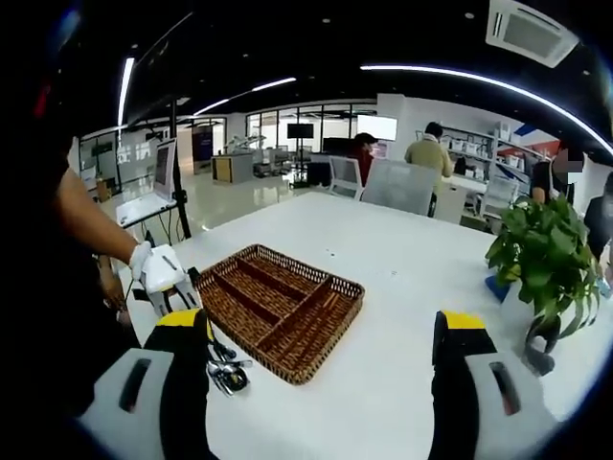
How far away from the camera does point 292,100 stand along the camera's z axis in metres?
5.457

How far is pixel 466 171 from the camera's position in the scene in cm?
392.2

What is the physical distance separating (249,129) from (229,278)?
683.1 centimetres

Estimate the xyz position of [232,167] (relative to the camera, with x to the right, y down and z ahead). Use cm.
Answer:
(-217.4, -146.5, 472.8)

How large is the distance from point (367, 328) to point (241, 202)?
3695mm

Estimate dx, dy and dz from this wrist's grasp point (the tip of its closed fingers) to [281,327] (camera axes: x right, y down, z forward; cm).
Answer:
(-7.8, 13.7, 21.0)

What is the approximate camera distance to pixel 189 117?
4.843 meters

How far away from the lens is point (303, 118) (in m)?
5.718

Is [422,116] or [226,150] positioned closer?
[422,116]

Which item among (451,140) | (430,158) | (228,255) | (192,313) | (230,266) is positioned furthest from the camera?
(451,140)

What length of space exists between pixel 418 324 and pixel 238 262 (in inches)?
19.68

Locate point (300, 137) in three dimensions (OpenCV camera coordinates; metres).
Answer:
(-0.366, -1.909, 4.154)

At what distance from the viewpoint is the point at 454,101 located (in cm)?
345.8

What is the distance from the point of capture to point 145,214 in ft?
1.765

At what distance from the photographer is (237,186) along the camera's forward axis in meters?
4.830

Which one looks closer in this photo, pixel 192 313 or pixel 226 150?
pixel 192 313

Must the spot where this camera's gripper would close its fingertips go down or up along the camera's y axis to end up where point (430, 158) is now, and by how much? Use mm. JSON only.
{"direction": "up", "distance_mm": 790}

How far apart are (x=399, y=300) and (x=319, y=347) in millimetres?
245

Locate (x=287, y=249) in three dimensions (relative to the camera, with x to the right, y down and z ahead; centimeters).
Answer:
(-9.8, 8.5, 67.0)

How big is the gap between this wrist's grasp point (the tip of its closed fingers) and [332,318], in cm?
31.1

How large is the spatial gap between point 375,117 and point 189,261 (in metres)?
3.102

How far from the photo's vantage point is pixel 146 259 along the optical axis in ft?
0.706

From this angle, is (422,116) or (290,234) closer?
(290,234)

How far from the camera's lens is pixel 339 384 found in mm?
260

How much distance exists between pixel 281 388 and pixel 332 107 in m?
6.310

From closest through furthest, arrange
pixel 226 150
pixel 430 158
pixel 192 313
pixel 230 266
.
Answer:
pixel 192 313
pixel 230 266
pixel 430 158
pixel 226 150

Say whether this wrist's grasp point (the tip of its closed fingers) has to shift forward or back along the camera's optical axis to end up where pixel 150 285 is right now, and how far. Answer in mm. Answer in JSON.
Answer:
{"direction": "forward", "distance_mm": 77}
